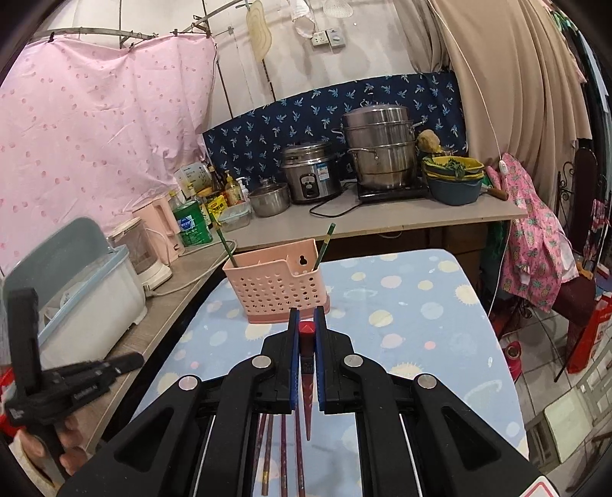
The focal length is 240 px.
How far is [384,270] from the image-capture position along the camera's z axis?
56.5 centimetres

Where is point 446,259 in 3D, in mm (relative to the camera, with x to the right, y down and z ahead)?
(352, 7, 530)

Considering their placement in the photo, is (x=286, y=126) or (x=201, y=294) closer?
(x=201, y=294)

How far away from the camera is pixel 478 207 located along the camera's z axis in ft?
2.219

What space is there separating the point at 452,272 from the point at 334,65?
1213mm

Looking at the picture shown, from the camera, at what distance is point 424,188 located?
0.820 metres

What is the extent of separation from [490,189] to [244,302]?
993mm

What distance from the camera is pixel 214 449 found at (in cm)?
3.8

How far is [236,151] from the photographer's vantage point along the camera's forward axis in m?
1.253

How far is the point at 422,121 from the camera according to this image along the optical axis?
3.122 ft

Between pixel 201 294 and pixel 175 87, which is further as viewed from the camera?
pixel 175 87

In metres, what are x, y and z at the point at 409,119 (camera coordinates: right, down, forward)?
(0.388, -0.520, 0.730)

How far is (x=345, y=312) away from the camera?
18.75 inches

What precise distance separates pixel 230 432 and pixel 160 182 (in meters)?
1.179

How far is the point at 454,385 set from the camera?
0.264 meters

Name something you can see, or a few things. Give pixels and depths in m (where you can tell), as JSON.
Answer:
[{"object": "rice cooker", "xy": [312, 176], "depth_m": 0.966}, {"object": "table", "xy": [331, 455], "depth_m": 0.233}, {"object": "red chopstick", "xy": [306, 367]}, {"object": "white dish box", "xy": [88, 298]}, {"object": "steamer pot", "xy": [379, 149], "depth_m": 0.763}, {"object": "holder", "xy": [275, 287], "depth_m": 0.459}]

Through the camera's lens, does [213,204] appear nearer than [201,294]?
No

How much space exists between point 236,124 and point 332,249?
931 millimetres
